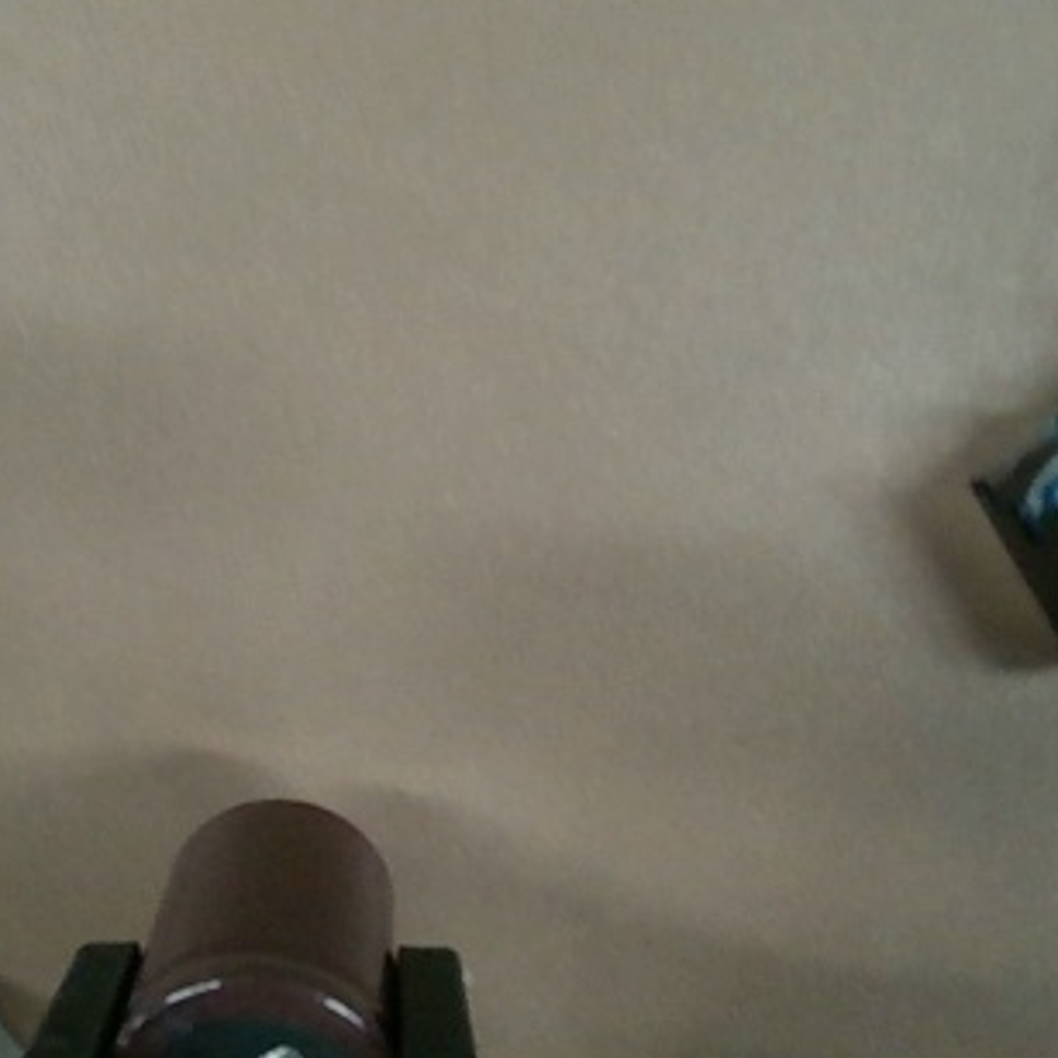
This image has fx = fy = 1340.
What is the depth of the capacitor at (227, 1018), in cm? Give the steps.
Actual size ≈ 2.6 cm
Edge pixels: (129, 1018), (391, 1018)
Size in the image = 391 - 129 = 262 px
Depth = focal length * actual size / size in the image = 1340 * 2.6 / 262 = 13.3 cm
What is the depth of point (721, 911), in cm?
19.4
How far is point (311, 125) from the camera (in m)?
0.180
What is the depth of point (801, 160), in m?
0.179
